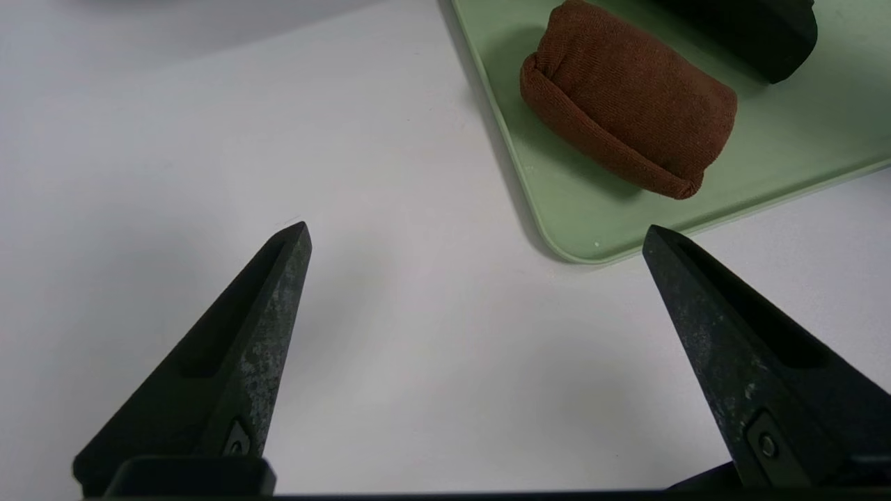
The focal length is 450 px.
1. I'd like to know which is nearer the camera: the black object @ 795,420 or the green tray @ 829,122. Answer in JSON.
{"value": "black object"}
